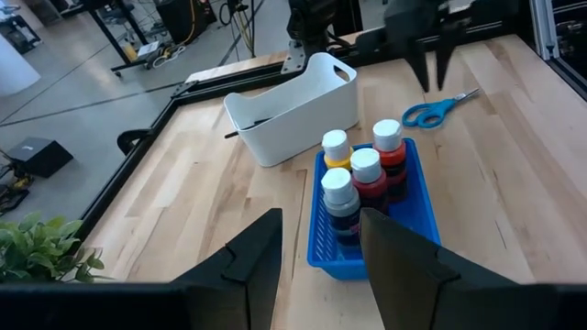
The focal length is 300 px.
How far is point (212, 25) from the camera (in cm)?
482.9
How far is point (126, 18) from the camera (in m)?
4.417
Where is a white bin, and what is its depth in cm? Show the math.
Location: (308, 105)
Endpoints: (240, 135), (355, 81)
Size in pixels = sqrt((355 - 240)**2 + (135 - 81)**2) = 127 px
Real size ~ 18.1 cm
Distance from the camera = focal length * real size / size in pixels = 300 * 18.1 / 127 = 42.8 cm
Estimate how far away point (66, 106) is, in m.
3.894
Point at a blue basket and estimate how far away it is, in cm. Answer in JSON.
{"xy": [341, 264], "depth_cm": 25.4}
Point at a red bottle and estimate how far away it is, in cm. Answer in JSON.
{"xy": [388, 145], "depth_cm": 29.5}
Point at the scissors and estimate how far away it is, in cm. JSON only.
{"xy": [433, 111], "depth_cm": 43.5}
